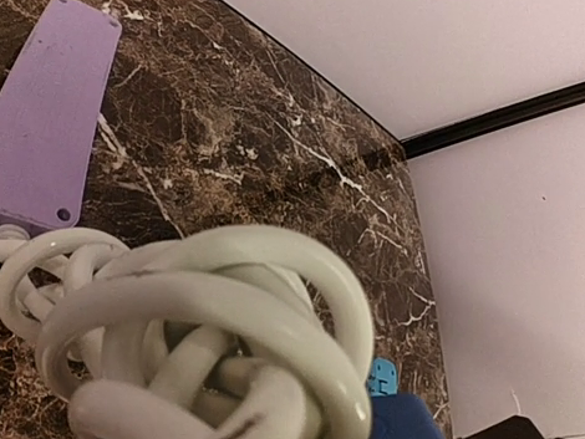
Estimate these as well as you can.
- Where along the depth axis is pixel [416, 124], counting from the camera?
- 0.776m, roughly.
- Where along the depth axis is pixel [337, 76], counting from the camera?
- 0.607m, roughly.
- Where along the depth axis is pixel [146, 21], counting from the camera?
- 0.306m, roughly.
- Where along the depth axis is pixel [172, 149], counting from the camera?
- 0.300m, roughly.
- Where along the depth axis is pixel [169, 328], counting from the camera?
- 0.068m, roughly.
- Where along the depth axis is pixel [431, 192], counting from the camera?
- 0.817m, roughly.
